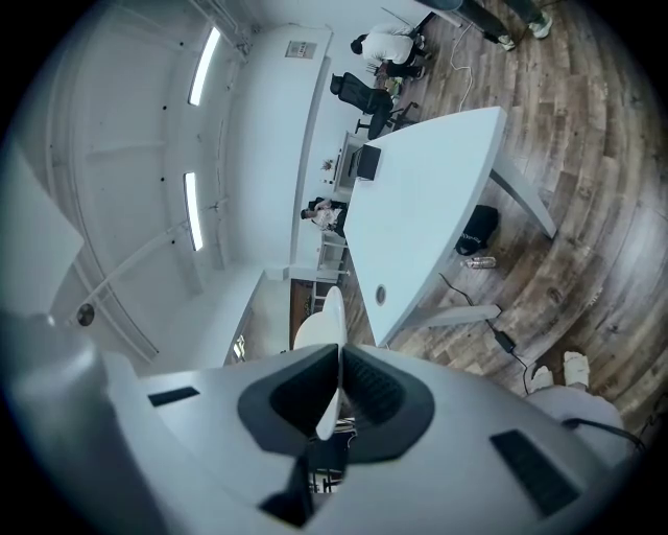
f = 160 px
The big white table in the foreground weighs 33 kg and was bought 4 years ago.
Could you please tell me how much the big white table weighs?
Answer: 33 kg
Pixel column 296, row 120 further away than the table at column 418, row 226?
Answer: yes
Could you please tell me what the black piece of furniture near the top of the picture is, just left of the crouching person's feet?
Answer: An office chair
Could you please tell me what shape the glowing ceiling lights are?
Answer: Long, thin rectangles
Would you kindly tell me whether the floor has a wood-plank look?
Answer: Yes, the floor has a wood-plank look.
